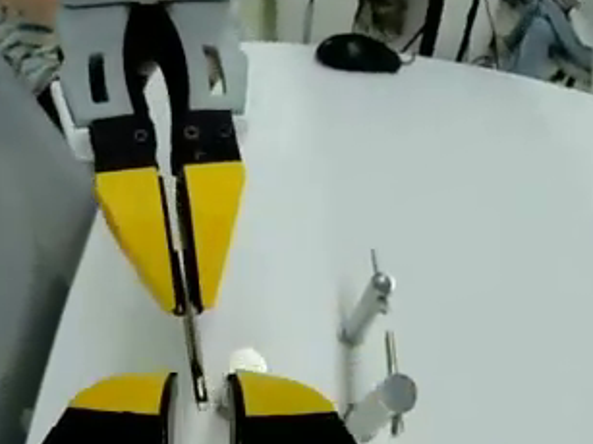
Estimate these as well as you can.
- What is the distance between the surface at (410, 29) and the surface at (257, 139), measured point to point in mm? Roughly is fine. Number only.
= 2265
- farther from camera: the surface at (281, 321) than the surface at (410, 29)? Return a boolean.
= False
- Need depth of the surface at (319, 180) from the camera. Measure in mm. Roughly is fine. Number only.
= 344
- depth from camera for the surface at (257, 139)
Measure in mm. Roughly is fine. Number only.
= 369
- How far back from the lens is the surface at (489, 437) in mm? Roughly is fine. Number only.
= 217
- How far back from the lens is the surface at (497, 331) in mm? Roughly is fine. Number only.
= 269
